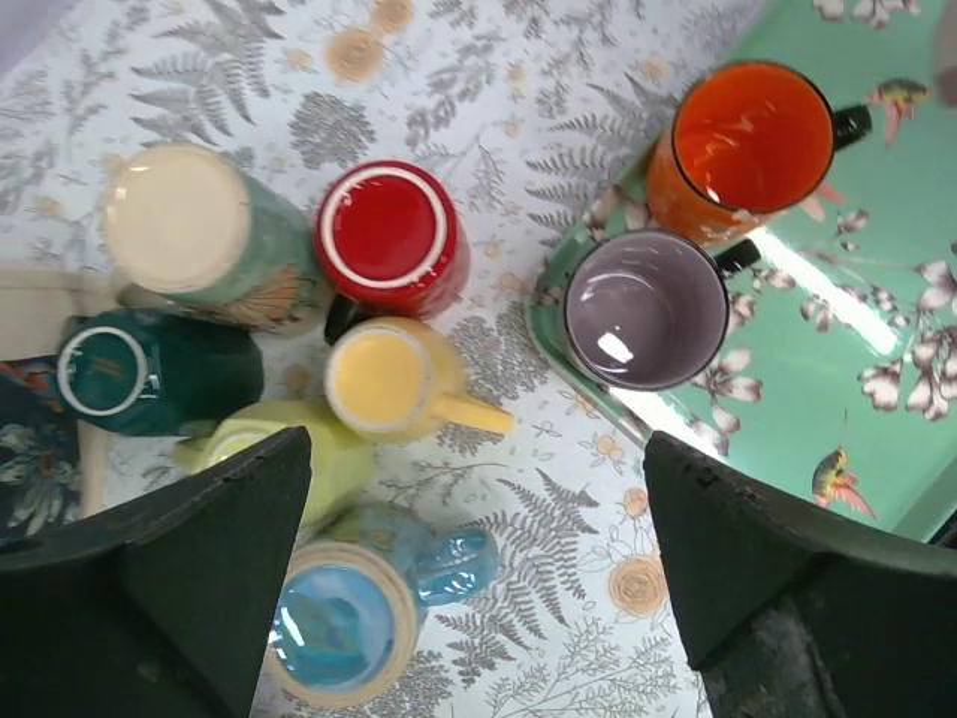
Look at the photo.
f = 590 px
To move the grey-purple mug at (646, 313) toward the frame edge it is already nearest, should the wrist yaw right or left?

left

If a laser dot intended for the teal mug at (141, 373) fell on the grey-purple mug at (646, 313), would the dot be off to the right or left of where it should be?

right

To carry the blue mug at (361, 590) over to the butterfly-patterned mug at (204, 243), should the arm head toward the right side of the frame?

no

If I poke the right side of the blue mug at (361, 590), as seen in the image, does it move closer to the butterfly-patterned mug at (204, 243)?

yes

